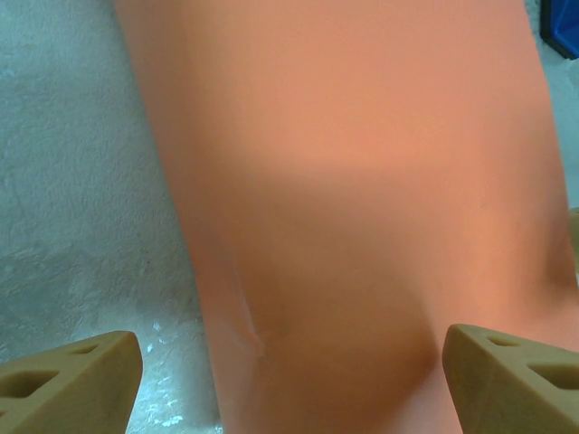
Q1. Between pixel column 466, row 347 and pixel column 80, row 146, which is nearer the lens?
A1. pixel column 466, row 347

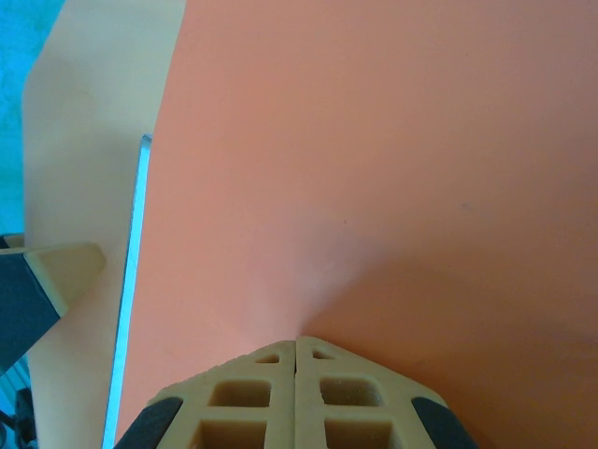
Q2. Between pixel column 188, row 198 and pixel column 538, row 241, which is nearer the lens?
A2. pixel column 538, row 241

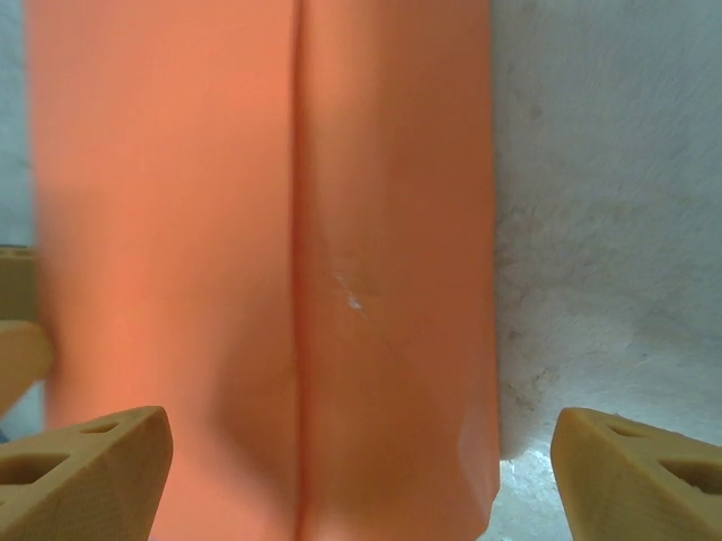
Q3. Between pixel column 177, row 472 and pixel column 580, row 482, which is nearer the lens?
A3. pixel column 580, row 482

